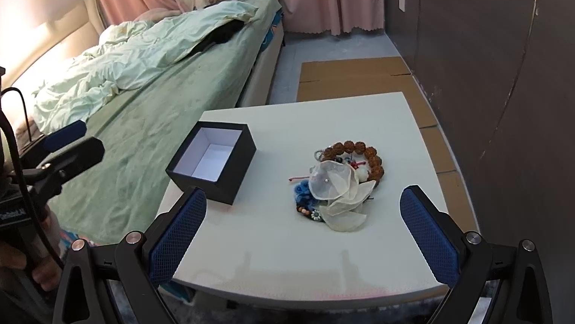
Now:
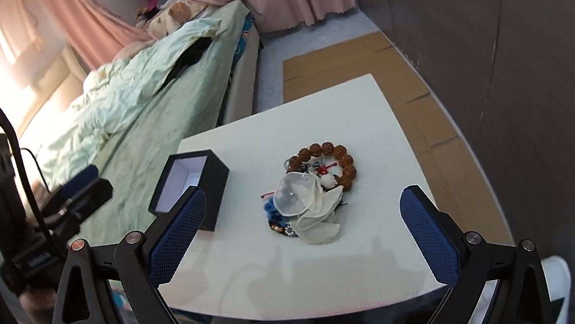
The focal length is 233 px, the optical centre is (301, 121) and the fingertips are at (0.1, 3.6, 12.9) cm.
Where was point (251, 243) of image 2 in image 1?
[272, 222]
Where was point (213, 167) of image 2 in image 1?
[245, 142]
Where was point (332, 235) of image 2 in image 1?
[358, 224]
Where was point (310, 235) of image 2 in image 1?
[337, 221]
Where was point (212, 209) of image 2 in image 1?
[235, 183]
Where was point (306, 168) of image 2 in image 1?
[340, 160]
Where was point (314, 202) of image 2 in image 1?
[349, 191]
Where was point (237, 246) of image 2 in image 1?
[257, 223]
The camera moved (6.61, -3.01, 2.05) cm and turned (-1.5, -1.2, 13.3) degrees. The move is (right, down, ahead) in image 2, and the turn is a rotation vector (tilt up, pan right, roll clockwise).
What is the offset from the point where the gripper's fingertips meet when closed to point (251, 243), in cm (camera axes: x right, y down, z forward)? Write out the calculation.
In image 1: (272, 222)
Lens distortion: too large to triangulate
Depth ≈ 27.6 cm
Right of the camera ≈ -6.7 cm
Down from the camera ≈ 16.3 cm
From the fingertips = (right, down, depth) - fingertips = (-6.7, 16.3, 27.6) - (0.1, 3.6, 12.9) = (-6.8, 12.7, 14.7) cm
Between the fingers? no
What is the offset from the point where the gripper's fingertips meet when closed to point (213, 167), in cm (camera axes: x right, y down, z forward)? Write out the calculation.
In image 1: (245, 142)
Lens distortion: too large to triangulate
Depth ≈ 34.3 cm
Right of the camera ≈ -13.8 cm
Down from the camera ≈ 7.2 cm
From the fingertips = (right, down, depth) - fingertips = (-13.8, 7.2, 34.3) - (0.1, 3.6, 12.9) = (-13.9, 3.6, 21.4) cm
Between the fingers? no
